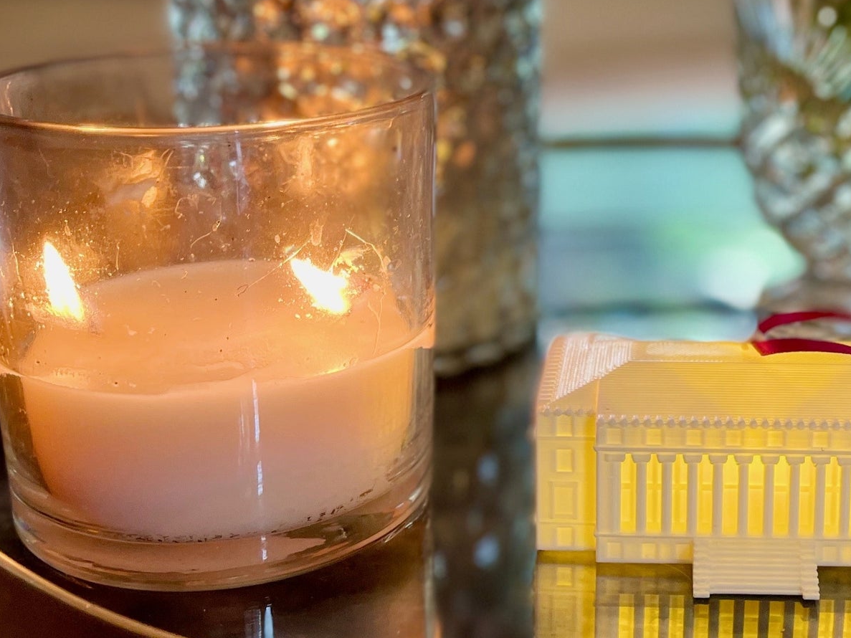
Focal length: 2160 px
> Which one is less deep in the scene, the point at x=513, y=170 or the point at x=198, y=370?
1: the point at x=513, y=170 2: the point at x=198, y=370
2
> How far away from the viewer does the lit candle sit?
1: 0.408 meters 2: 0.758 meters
1
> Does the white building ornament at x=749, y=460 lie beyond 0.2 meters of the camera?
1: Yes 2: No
1
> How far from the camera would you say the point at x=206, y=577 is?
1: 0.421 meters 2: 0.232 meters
1
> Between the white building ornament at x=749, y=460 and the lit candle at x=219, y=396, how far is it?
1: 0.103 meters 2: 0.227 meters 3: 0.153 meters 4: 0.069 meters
1
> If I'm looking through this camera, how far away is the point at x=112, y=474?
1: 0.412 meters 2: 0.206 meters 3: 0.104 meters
1
